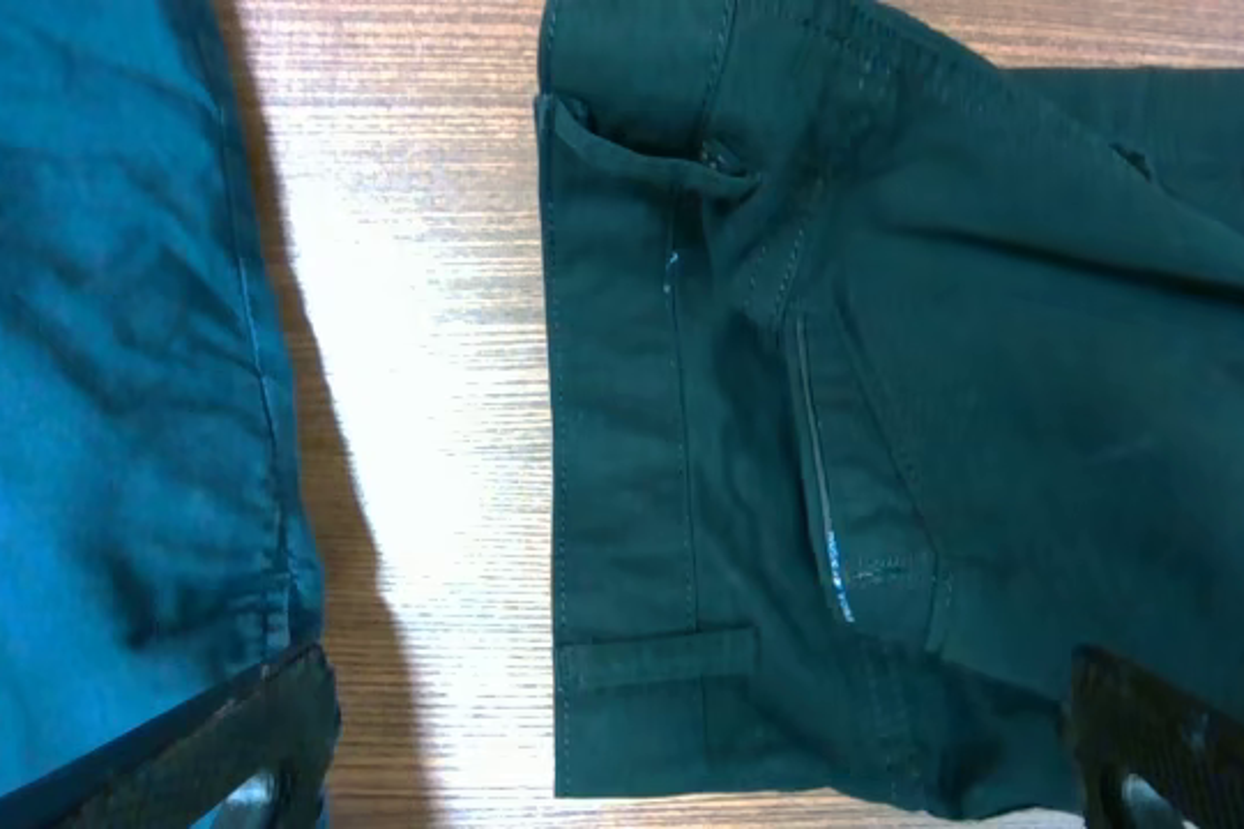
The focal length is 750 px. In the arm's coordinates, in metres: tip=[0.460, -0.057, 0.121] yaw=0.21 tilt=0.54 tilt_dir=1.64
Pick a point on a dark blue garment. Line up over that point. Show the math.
Dark blue garment: pixel (146, 583)
Going straight down, the gripper lands at: (665, 563)
Gap right in the image ~ -0.116 m
Gap up in the image ~ 0.001 m
Image right, in the arm's axes = (cos(yaw), sin(yaw)) = (cos(0.21), sin(0.21)) = (0.978, 0.208)
Image up, in the arm's axes = (-sin(yaw), cos(yaw)) = (-0.208, 0.978)
Move = gap right * image right + gap up * image up = -0.116 * (0.978, 0.208) + 0.001 * (-0.208, 0.978) = (-0.114, -0.023) m
Goal = tip + move = (0.460, -0.057) + (-0.114, -0.023) = (0.346, -0.080) m
Distance to move = sqrt((-0.114)**2 + (-0.023)**2) = 0.116 m
Lined up to begin with (within 0.02 m)? 0.116 >= 0.02, so no
